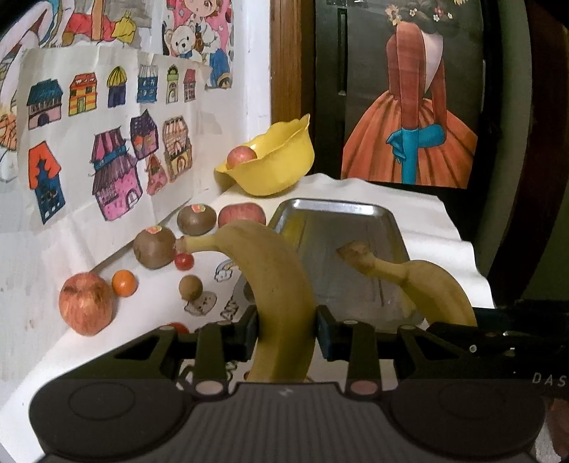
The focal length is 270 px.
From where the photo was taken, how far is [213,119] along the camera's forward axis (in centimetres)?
48.2

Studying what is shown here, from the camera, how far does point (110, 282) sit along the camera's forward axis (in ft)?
0.929

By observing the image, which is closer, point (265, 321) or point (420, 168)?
point (265, 321)

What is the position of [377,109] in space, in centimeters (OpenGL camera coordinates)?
(31.2, 46.8, -77.8)

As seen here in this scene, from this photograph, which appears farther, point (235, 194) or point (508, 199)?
point (508, 199)

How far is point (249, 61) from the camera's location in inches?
21.75

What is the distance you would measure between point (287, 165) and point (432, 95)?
719mm

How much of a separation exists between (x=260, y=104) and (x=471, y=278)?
61.4 cm

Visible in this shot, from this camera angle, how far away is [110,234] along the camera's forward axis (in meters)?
0.274

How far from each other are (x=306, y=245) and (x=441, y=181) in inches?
33.45

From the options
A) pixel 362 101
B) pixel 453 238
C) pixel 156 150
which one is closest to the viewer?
pixel 156 150

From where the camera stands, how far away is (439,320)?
0.506 feet

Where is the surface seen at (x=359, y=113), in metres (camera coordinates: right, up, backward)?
(0.247, 0.450, -0.787)

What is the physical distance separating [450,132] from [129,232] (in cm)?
106.5

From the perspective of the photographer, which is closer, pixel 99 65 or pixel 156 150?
pixel 99 65

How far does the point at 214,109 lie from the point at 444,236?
508 mm

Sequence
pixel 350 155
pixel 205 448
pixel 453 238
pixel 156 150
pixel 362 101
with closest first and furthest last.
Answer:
pixel 205 448 → pixel 156 150 → pixel 453 238 → pixel 362 101 → pixel 350 155

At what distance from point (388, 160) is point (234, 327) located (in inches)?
36.69

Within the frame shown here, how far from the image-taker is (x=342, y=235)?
40.2 cm

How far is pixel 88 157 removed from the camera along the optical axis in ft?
0.739

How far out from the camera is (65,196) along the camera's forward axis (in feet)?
0.678

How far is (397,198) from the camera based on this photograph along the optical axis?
548 millimetres

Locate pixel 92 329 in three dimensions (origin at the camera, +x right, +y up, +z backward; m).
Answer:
(-0.195, -0.084, -0.204)
